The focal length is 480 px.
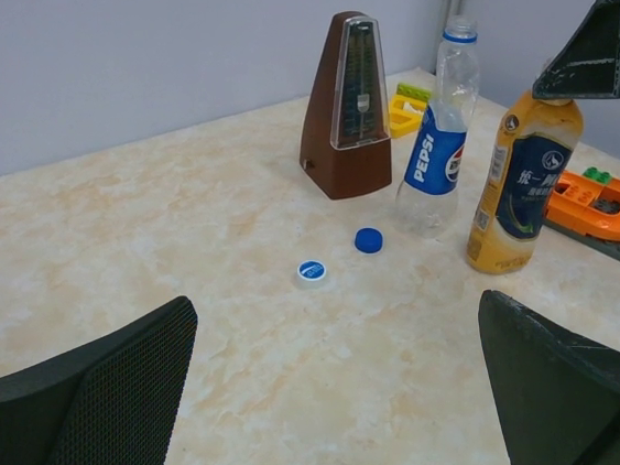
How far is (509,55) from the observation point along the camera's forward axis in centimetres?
85.1

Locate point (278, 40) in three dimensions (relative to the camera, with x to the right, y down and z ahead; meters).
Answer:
(-0.048, -0.297, 0.743)

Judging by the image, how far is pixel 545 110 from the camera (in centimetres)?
38.0

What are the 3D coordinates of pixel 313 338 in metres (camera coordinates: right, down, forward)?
(0.003, 0.095, 0.424)

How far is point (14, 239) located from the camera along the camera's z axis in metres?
0.52

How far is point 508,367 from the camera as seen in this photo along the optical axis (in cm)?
12.1

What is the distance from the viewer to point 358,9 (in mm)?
797

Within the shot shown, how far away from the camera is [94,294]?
46.1 cm

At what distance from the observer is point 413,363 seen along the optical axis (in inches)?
15.92

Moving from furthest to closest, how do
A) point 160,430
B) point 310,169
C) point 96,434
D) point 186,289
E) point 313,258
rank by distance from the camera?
point 310,169 → point 313,258 → point 186,289 → point 160,430 → point 96,434

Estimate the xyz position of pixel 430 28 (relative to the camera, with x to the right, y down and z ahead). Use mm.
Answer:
(234, -397, 917)

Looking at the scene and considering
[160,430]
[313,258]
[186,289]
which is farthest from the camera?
[313,258]

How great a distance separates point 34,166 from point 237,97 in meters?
0.30

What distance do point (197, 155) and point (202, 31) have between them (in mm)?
172

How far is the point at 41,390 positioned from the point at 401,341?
1.233 feet

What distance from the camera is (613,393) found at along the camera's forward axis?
0.07m

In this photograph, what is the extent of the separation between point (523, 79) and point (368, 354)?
670 mm

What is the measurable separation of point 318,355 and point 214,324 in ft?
0.33

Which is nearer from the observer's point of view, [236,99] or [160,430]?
[160,430]

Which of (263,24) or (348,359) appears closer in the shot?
(348,359)

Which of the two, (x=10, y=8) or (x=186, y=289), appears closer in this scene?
(x=186, y=289)

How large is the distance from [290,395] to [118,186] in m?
0.36

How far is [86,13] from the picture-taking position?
1.892 ft
